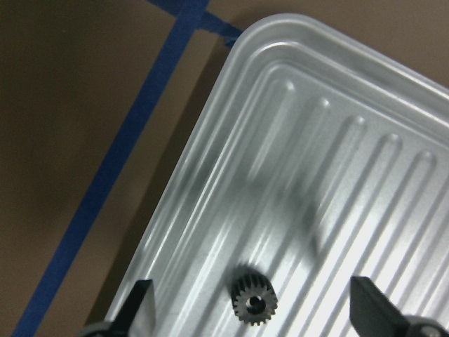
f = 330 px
the tiny black toothed bearing gear at (255, 301) target offset from the fingertips = 2 mm right, 5 mm down, 5 mm back
